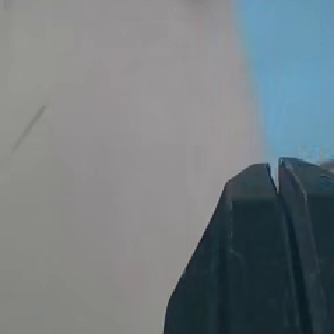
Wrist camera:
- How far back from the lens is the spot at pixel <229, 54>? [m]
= 0.141
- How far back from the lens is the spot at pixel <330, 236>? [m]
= 0.070
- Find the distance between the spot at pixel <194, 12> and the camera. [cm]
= 15.9
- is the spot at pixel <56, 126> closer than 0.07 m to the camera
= No.
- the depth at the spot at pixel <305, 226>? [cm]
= 7.2
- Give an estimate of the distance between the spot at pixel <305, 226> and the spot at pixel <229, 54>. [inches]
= 3.1
